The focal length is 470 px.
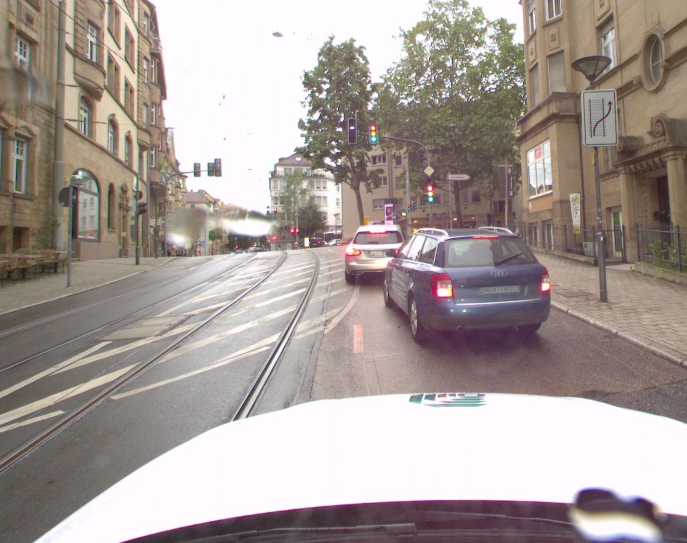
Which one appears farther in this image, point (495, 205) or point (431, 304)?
point (495, 205)

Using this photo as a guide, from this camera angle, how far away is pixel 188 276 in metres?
17.5

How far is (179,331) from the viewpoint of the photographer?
775 cm

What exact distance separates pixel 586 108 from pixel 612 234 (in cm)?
902

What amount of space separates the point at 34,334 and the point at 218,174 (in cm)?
2716

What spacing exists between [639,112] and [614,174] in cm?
226

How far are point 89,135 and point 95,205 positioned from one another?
343cm

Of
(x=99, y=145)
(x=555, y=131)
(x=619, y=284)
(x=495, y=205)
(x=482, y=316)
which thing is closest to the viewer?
(x=482, y=316)

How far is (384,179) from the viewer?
63493 millimetres

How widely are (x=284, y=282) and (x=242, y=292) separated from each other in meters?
1.71

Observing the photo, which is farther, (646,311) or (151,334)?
(151,334)

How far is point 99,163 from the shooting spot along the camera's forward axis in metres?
26.2

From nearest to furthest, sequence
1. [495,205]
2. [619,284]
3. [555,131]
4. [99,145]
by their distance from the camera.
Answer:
[619,284]
[555,131]
[99,145]
[495,205]

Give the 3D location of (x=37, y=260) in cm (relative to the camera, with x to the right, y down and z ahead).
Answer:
(-991, -51, 1838)

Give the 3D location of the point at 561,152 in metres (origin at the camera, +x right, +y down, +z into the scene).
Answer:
(8.39, -4.44, 16.26)

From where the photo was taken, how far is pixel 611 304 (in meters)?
7.12

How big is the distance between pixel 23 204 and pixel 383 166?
4866 centimetres

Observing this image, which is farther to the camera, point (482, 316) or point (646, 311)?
point (646, 311)

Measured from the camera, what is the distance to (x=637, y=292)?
7.93m

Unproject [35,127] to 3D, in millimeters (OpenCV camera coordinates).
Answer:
(-10910, -5364, 19433)

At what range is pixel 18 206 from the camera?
18634 mm

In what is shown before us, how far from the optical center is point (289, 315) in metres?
8.23

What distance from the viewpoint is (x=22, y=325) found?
31.9 ft
